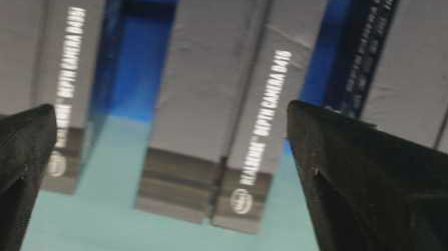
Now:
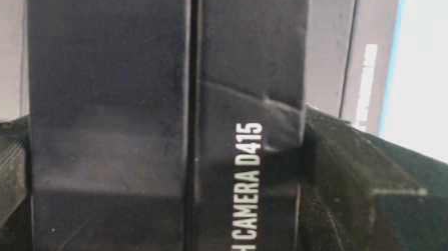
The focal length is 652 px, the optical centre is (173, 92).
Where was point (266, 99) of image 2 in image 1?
moved
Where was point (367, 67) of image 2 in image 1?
out of view
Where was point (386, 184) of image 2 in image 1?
on the gripper
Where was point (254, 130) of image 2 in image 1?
moved
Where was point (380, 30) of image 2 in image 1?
out of view
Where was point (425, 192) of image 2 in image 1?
on the gripper
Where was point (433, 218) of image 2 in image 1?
on the gripper
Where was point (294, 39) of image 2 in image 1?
moved
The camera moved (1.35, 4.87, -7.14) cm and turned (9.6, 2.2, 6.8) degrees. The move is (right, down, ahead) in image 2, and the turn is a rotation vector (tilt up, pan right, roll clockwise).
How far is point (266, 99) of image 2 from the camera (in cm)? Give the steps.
Match in image 1: it moved, so can't triangulate
Depth ≈ 11.9 cm
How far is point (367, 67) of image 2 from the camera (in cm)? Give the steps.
Match in image 1: out of view, so can't triangulate
Depth ≈ 32.0 cm
